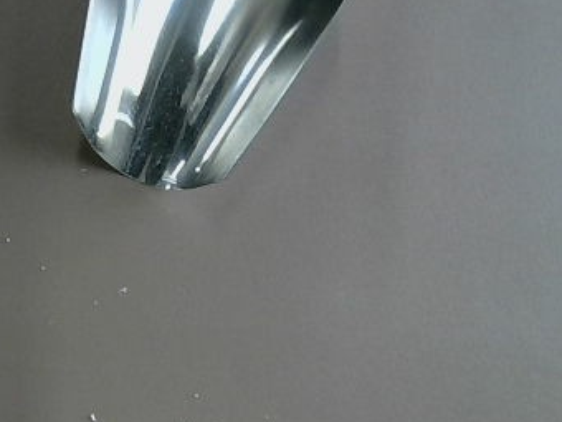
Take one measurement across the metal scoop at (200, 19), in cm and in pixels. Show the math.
Real span ≈ 9.2 cm
Edge pixels: (92, 1), (315, 40)
Span in pixels = sqrt((315 - 92)^2 + (40 - 1)^2) = 226 px
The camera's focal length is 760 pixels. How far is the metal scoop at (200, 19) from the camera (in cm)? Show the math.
Depth = focal length * real span / span in pixels = 760 * 9.2 / 226 = 30.9 cm
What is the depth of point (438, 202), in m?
0.34
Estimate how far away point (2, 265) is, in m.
0.33
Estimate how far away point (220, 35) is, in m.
0.31
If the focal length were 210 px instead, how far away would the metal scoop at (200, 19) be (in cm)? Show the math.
Depth = focal length * real span / span in pixels = 210 * 9.2 / 226 = 8.5 cm
